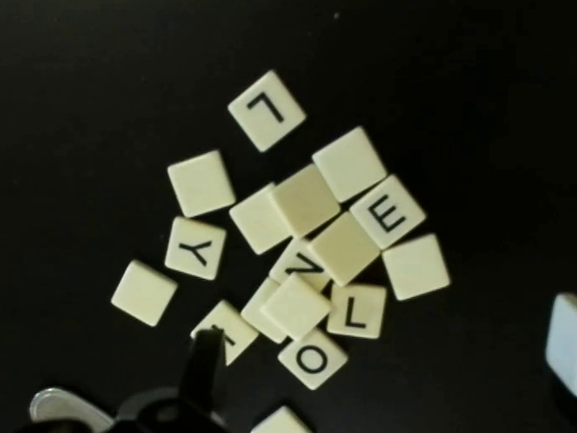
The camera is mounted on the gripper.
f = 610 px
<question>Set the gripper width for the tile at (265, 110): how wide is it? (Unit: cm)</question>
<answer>1.9 centimetres.</answer>
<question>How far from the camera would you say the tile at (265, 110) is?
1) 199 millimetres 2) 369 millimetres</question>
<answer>1</answer>
